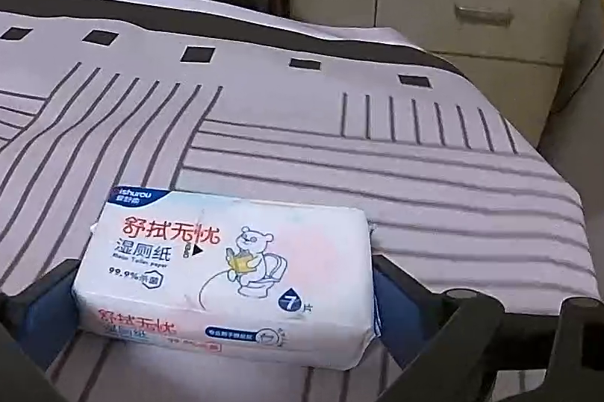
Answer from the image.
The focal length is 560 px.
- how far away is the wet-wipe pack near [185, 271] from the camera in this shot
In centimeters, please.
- Looks like 13.3 centimeters.
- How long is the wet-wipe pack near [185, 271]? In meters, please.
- Roughly 0.072 meters.
